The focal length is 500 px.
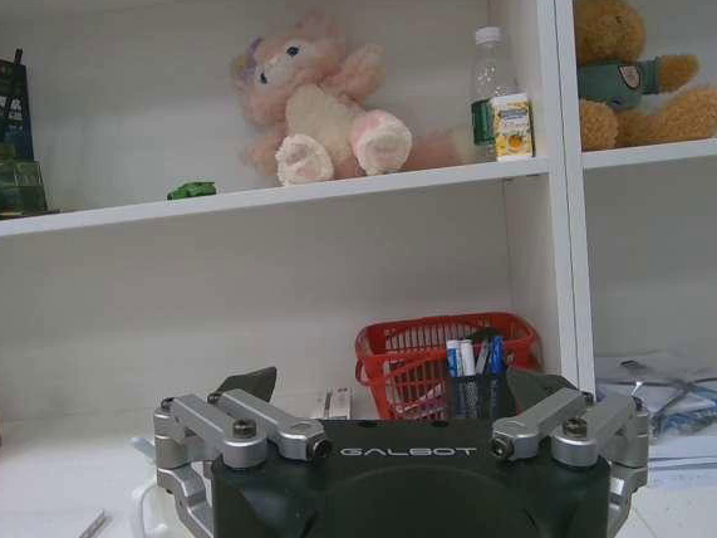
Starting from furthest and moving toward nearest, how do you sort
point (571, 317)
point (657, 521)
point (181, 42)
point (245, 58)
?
point (181, 42)
point (245, 58)
point (571, 317)
point (657, 521)

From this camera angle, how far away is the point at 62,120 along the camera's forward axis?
2.708 ft

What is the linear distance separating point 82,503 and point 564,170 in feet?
2.26

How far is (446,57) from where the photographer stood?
0.77 m

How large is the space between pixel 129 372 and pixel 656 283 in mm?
908

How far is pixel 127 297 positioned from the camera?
85.9 centimetres

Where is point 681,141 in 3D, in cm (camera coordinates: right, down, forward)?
(38.8, -15.3, 58.1)

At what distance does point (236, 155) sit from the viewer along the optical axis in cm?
81.2

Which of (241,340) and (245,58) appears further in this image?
(241,340)

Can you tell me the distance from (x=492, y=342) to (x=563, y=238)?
0.508ft

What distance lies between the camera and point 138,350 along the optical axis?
0.87 meters

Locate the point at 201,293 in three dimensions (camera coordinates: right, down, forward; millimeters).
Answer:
(-268, 42, 849)

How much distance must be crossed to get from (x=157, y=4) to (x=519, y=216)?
0.66 meters

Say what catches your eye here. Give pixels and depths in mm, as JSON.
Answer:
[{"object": "green-labelled bottle", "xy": [496, 89], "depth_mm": 633}]

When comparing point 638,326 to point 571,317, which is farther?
point 638,326

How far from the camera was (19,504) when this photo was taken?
2.012 ft

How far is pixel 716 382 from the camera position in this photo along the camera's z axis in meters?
0.65

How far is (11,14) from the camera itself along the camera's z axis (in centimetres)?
77.3
